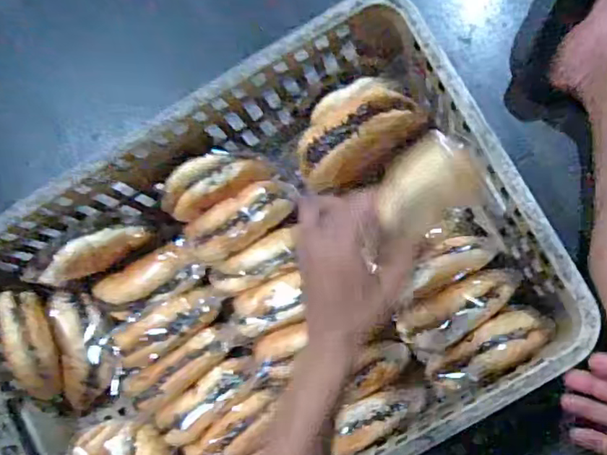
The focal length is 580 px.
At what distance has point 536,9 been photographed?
2.212ft

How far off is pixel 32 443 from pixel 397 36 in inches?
24.70

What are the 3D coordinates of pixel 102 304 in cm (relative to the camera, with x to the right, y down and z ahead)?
(-24.6, 9.9, 73.9)

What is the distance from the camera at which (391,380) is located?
1.997 feet

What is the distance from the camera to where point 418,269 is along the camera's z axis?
61.5 cm

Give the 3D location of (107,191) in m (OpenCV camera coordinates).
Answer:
(-0.226, -0.038, 0.711)

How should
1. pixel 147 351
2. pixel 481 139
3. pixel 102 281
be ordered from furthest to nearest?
pixel 102 281 → pixel 147 351 → pixel 481 139

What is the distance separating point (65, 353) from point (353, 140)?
16.84 inches

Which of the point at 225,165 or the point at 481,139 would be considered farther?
the point at 225,165

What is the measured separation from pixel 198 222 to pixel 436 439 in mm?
363

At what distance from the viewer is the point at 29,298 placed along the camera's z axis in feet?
2.382

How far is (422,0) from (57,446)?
29.23 inches

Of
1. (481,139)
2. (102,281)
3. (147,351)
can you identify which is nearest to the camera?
(481,139)

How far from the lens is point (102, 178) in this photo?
69.9 cm

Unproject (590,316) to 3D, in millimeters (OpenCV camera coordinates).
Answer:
(265, 82, 501)

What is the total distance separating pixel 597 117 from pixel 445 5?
0.283 m

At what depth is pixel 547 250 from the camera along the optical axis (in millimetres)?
520

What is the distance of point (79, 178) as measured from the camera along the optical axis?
685mm

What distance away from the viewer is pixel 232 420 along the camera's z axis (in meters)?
0.644

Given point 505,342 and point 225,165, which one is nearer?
point 505,342

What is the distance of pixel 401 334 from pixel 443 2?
46.0 centimetres

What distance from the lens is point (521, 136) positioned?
2.328ft

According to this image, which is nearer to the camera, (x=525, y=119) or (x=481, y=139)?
(x=481, y=139)
